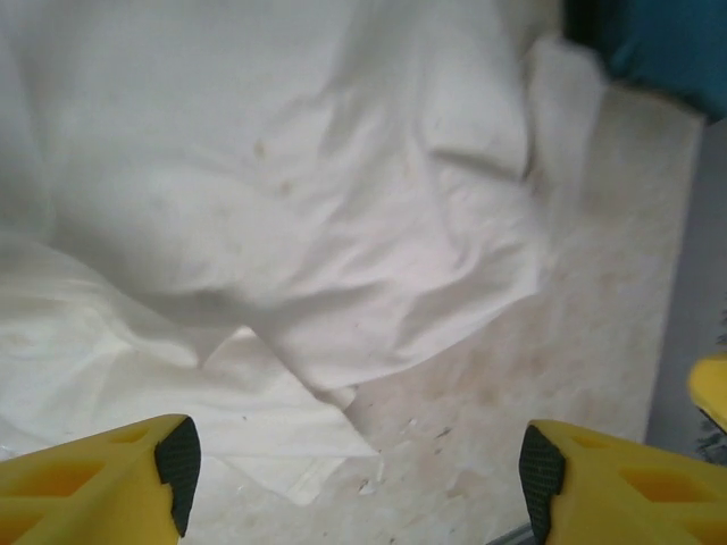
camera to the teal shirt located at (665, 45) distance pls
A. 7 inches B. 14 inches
B.

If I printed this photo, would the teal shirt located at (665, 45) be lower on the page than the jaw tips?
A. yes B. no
B.

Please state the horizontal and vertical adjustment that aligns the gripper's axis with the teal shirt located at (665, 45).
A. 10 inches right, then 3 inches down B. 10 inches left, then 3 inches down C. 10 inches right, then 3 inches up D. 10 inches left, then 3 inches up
C.

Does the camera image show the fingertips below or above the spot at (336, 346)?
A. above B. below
B.

